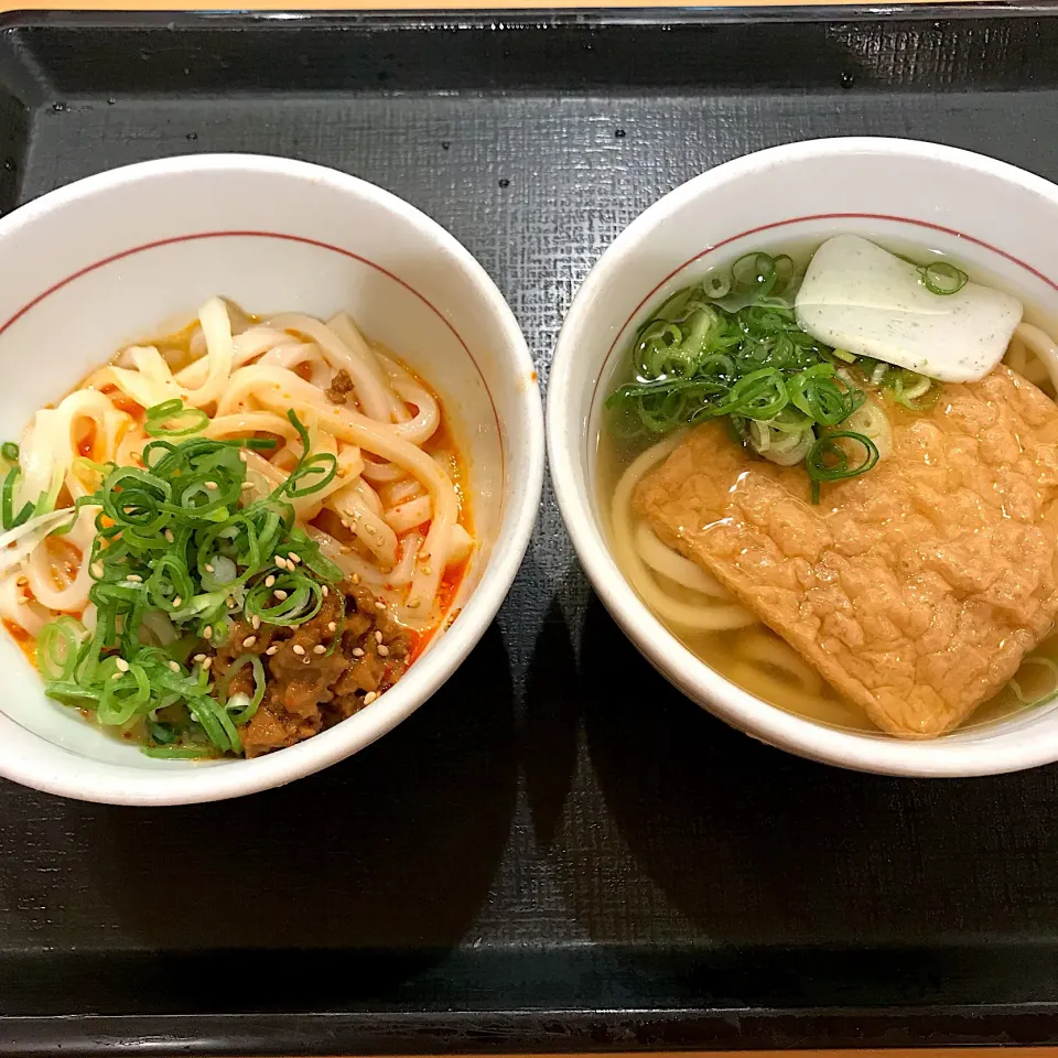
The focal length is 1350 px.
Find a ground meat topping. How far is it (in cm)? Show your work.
Location: (314, 668)
Endpoints: (239, 730), (396, 624)
Size in the image = √((396 − 239)² + (730 − 624)²) = 189 px
Real size ≈ 4.7 cm
Distance = focal length × real size ÷ size in the image = 1350 × 4.7 ÷ 189 = 33.6 cm
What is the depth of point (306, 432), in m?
0.36
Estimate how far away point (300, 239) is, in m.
0.37
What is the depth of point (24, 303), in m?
0.36
